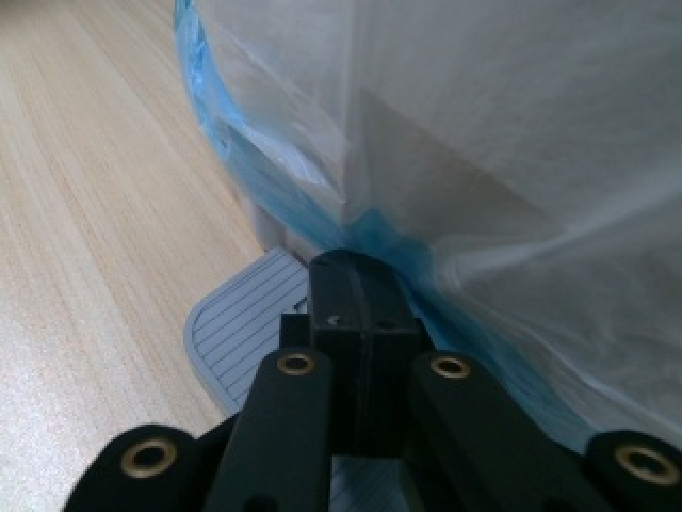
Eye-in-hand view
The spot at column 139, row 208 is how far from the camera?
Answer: 136 millimeters from the camera.
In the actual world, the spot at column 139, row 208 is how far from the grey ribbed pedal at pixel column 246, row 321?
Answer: That's roughly 57 millimeters.
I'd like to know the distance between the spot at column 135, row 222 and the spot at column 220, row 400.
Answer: The distance is about 63 millimeters.
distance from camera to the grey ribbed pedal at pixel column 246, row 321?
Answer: 108 millimeters, roughly.
